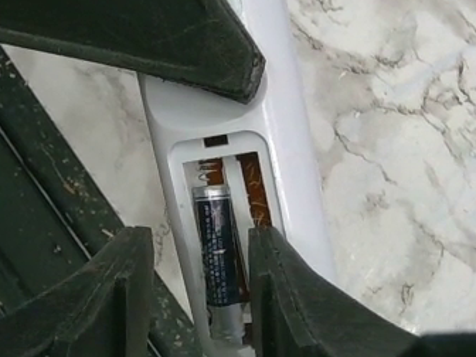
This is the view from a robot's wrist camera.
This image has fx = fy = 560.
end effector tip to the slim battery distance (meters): 0.007
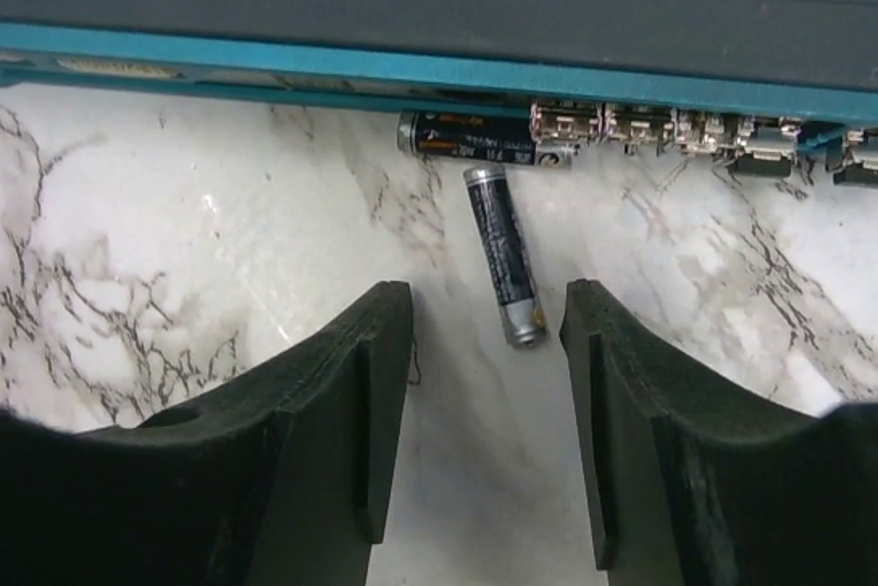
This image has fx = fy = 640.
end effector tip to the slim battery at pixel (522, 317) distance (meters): 0.010
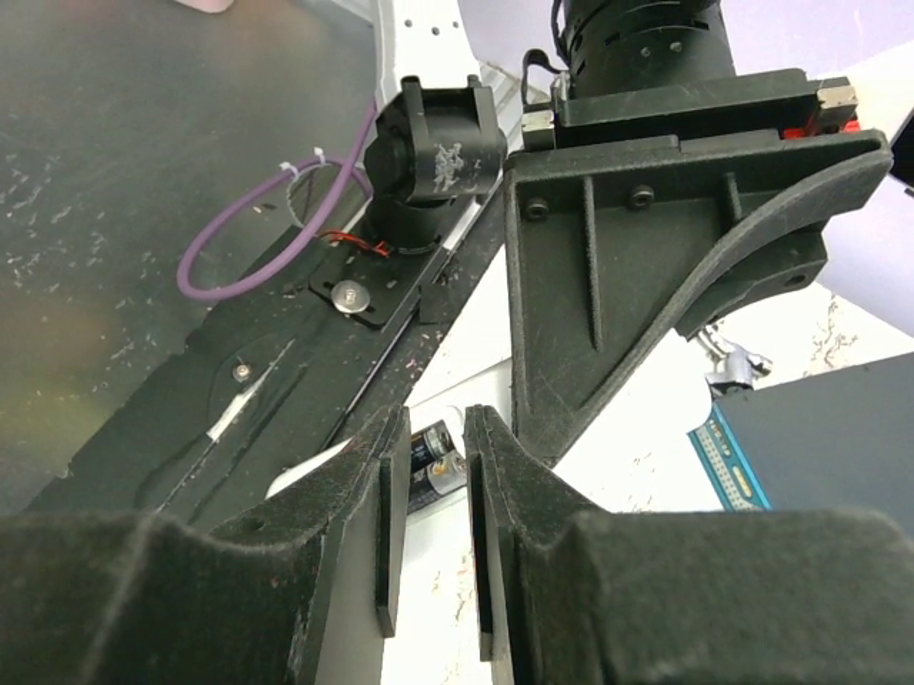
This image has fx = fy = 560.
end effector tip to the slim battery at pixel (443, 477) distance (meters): 0.021
